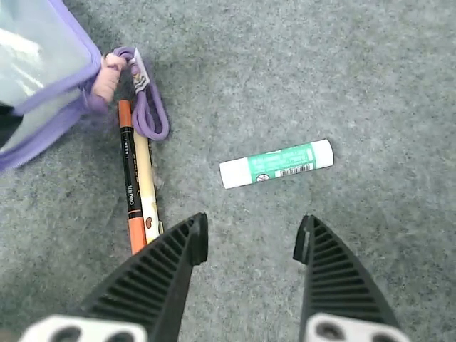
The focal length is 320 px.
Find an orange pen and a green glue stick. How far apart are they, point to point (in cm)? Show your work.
Orange pen: at (137, 229), depth ≈ 23.9 cm
Green glue stick: at (312, 156), depth ≈ 23.5 cm
Difference in the image plane ≈ 14.0 cm
Depth difference = 23.9 − 23.5 = 0.4 cm
Total distance = √(difference in the image plane² + depth difference²) = √(14.0² + 0.4²) = 14.0 cm
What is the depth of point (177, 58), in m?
0.292
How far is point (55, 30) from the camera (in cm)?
31.4
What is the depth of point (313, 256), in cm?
10.5
